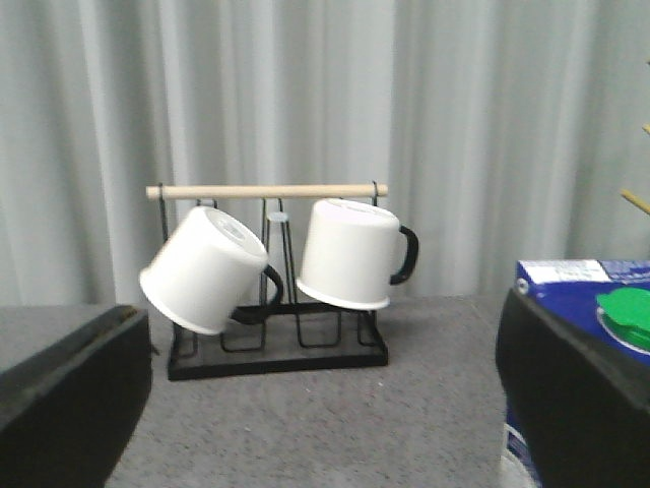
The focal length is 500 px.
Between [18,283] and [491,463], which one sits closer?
[491,463]

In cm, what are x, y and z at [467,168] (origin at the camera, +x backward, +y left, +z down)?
(-65.3, -18.5, -7.0)

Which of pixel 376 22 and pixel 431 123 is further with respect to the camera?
pixel 431 123

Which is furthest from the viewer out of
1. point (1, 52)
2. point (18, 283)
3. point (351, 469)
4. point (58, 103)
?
point (18, 283)

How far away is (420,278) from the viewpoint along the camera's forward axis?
70.9 cm

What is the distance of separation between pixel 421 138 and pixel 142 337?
1.977 feet

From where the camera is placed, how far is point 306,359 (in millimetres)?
512

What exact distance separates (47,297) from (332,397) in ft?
1.384

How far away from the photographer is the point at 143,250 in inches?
25.92

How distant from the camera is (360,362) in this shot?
52.2 cm

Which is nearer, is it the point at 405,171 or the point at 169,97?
the point at 169,97

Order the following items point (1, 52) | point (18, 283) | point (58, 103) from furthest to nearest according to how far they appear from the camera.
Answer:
1. point (18, 283)
2. point (58, 103)
3. point (1, 52)

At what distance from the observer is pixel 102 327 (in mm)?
83

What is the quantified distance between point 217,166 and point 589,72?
47.8 cm

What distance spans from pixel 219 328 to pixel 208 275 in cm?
6.5

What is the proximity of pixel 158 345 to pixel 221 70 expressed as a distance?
0.332 meters

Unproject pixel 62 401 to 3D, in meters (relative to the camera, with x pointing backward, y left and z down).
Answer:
(-0.069, 0.036, 0.025)

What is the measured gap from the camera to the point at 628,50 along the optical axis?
2.147 feet

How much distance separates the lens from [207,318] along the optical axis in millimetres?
458

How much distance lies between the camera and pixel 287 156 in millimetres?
626

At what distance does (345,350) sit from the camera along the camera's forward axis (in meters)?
0.544

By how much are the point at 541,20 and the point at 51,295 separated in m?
0.716

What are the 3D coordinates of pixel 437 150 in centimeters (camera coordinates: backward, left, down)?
(-65.7, -14.7, -9.3)
